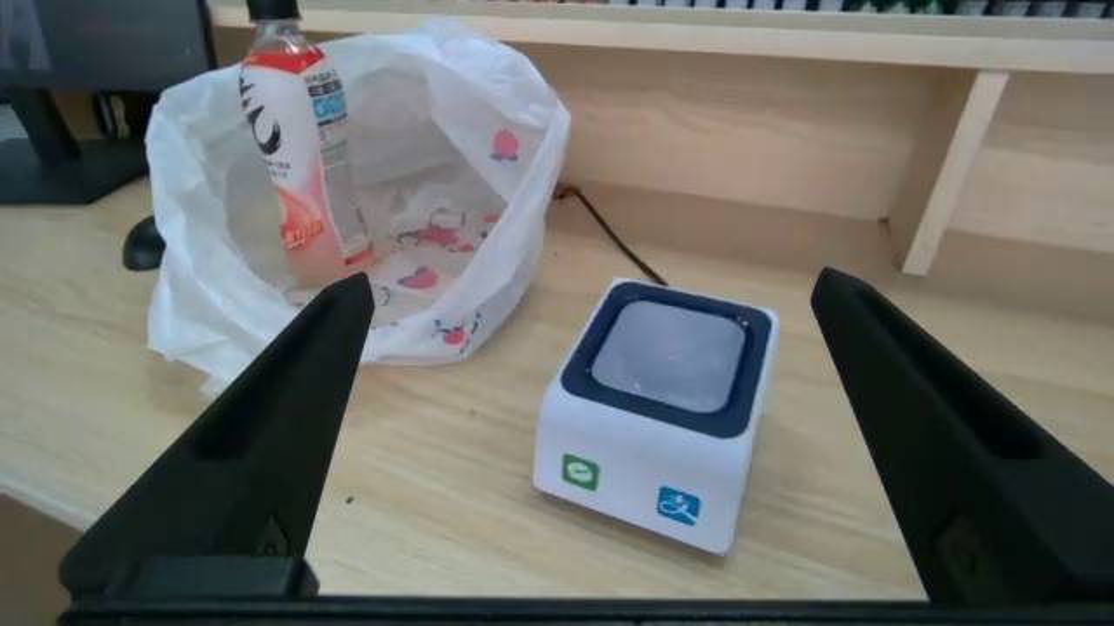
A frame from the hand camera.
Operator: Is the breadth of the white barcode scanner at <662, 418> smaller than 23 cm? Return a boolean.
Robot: true
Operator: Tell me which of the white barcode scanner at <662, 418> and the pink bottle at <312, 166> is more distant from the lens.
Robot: pink bottle
